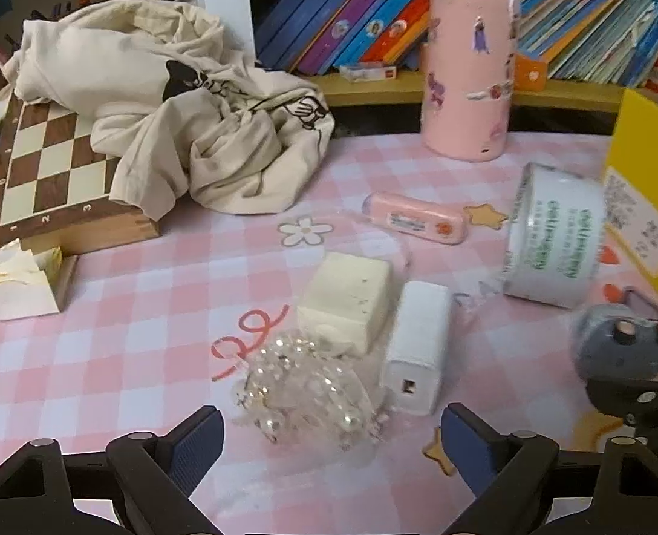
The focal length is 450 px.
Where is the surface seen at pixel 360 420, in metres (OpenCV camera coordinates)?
(0.014, 0.069, 0.195)

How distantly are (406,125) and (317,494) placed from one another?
42.4 cm

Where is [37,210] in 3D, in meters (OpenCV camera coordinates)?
(-0.220, -0.047, 0.290)

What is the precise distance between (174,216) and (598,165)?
430mm

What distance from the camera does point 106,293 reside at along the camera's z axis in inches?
11.47

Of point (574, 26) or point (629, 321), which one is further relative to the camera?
point (574, 26)

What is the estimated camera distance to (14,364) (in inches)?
9.63

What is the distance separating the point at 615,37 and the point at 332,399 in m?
0.639

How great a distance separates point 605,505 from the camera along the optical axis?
0.195 feet

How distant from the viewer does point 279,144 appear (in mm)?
382

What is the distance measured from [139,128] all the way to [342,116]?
254 millimetres

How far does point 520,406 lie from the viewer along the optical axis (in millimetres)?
216

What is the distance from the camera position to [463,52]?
13.79 inches

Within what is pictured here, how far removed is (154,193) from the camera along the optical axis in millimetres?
292

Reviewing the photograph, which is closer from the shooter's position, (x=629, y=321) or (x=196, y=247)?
(x=629, y=321)

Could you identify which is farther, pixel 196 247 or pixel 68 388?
pixel 196 247

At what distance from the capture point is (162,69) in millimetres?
297
